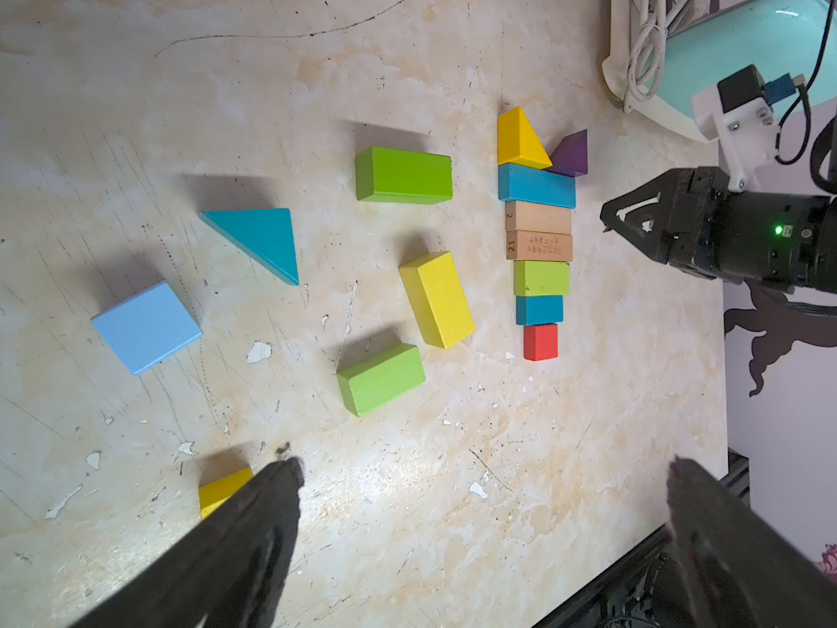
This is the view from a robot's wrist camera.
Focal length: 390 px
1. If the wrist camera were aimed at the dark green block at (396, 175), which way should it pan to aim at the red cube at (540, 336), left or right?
right
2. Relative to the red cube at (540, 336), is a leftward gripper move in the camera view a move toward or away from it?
away from
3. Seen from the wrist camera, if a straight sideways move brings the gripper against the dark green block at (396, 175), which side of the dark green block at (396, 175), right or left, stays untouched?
left
